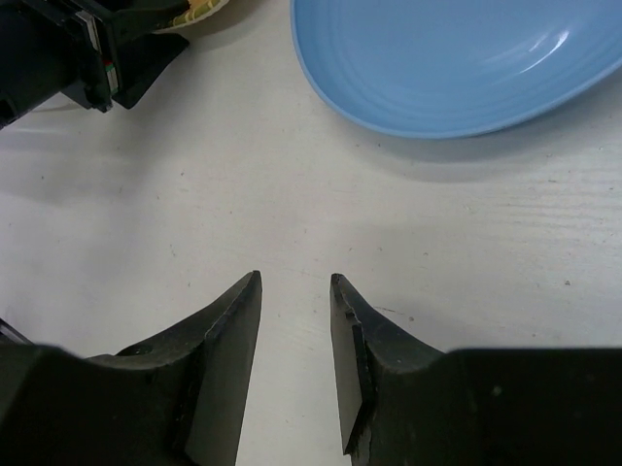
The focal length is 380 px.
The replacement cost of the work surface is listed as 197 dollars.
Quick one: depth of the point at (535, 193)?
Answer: approximately 0.169 metres
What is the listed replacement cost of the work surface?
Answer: The listed replacement cost of the work surface is 197 dollars.
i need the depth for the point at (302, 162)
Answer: approximately 0.246 metres
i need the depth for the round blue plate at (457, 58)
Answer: approximately 0.189 metres
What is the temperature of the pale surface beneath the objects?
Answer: The temperature of the pale surface cannot be determined from the photo.
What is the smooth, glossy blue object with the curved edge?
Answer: A plate or shallow dish
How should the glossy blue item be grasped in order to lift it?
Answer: Gently, by its rim
